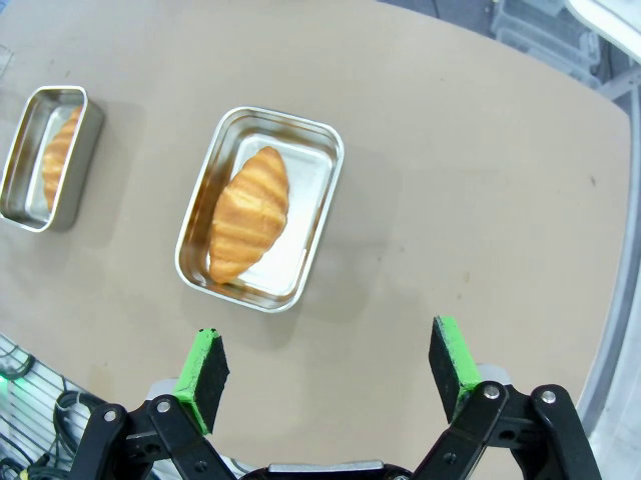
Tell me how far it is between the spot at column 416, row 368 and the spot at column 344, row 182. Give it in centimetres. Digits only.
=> 21.6
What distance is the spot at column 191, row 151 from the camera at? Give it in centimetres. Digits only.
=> 39.0
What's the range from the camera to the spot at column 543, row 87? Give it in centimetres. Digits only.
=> 38.1
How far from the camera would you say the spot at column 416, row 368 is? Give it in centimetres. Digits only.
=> 37.3
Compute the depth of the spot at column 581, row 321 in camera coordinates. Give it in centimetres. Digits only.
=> 36.8
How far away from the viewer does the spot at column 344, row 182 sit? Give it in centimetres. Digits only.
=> 38.4
